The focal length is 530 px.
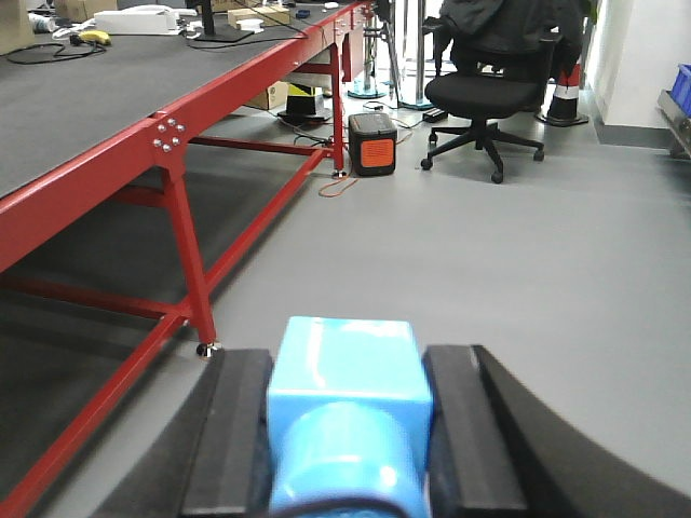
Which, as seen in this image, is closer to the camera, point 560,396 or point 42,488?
point 42,488

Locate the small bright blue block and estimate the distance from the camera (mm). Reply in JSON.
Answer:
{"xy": [350, 371], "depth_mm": 97}

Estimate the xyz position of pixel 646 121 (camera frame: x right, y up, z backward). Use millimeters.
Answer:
(1663, 652, -2931)

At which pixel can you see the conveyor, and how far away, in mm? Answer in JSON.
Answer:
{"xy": [76, 97], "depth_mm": 1420}

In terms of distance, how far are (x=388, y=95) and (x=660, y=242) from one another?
7.432ft

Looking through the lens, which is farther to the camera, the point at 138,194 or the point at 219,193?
the point at 219,193

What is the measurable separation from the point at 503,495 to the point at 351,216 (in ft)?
7.84

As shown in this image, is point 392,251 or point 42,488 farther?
point 392,251

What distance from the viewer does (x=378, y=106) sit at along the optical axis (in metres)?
3.76

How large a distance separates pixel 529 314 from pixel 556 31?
5.119ft

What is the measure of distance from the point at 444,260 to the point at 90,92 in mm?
1354

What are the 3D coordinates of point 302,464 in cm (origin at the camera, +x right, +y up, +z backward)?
(-0.6, -3.5, -8.3)

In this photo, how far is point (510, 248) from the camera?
2.16 meters

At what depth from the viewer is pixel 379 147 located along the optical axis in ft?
8.94

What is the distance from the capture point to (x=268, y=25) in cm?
223.5

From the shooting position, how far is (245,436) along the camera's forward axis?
0.09 metres

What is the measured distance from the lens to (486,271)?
203.4cm

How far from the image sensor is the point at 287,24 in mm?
2250

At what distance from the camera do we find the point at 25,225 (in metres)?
0.91
